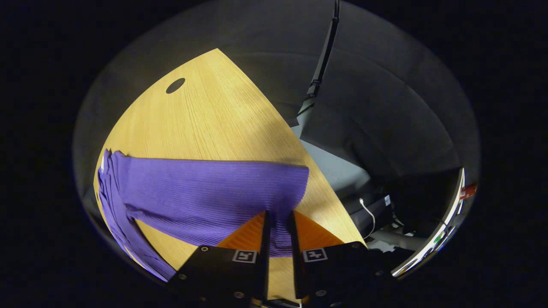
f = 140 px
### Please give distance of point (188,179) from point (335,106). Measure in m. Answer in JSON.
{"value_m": 0.698}

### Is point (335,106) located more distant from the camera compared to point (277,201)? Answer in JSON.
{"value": true}

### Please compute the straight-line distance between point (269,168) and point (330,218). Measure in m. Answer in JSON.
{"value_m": 0.103}

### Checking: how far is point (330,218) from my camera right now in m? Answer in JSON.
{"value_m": 0.144}

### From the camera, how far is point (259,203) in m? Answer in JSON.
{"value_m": 0.146}

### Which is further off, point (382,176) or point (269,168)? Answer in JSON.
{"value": "point (382,176)"}

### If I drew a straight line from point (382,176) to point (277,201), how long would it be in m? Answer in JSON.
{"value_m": 0.802}

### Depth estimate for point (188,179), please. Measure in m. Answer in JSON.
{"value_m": 0.156}

